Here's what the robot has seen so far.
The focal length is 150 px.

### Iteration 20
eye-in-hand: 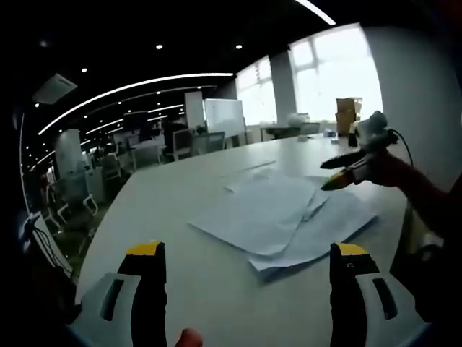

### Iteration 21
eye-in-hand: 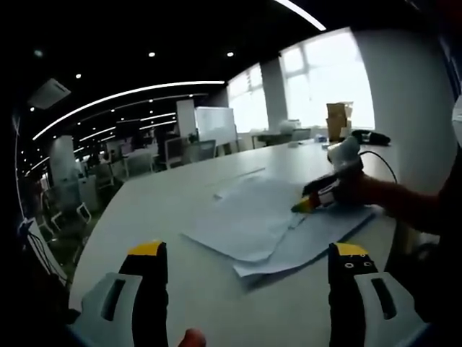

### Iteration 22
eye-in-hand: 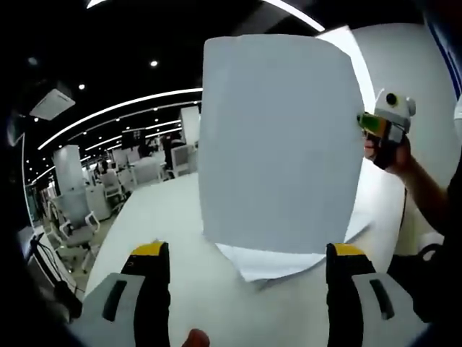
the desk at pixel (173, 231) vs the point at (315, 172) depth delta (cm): 18.0
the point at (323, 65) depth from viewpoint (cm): 13.3
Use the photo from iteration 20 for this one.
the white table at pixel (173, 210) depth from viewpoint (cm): 36.6
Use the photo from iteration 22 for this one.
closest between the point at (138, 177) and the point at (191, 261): point at (191, 261)
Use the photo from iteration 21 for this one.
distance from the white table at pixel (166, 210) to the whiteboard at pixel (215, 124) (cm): 202.0
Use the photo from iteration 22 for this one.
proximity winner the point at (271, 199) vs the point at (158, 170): point at (271, 199)
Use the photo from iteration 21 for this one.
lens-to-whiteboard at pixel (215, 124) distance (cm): 221.1
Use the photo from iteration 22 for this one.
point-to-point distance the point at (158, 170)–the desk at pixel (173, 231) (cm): 207.4
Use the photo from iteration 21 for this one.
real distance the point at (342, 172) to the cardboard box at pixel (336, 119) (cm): 149.2
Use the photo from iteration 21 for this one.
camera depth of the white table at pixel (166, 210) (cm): 39.7
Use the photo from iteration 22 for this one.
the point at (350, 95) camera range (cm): 13.6
